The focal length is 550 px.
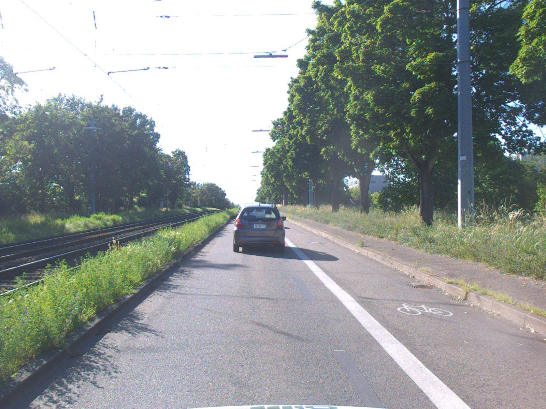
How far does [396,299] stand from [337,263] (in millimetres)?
5477

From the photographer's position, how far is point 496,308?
8.46 m

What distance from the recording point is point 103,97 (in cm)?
6466

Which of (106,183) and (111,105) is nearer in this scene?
(106,183)

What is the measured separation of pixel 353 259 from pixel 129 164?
60.9 m

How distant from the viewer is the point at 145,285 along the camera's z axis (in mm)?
9273

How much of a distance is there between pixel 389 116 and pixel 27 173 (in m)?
49.1

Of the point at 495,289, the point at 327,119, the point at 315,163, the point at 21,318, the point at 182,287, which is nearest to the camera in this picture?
the point at 21,318

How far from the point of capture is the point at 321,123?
31497mm

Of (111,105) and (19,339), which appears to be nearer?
(19,339)

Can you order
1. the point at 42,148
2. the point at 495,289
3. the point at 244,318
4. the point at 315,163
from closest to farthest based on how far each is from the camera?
the point at 244,318
the point at 495,289
the point at 315,163
the point at 42,148

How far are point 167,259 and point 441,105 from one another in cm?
1079

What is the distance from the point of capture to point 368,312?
7856 mm

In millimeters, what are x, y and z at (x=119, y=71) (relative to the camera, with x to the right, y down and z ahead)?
(-4984, -4134, 17826)

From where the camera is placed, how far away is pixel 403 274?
12528mm

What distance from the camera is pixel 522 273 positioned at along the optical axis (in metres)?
10.9

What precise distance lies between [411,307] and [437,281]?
293 cm

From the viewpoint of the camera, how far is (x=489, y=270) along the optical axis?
38.1 ft

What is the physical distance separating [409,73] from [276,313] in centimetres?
1621

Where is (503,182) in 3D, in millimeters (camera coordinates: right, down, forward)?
(25770, -2337, 62008)

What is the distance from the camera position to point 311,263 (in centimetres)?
1426

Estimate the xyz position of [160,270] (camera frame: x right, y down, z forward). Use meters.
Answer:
(-2.32, 1.30, 11.30)

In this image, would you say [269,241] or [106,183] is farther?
[106,183]
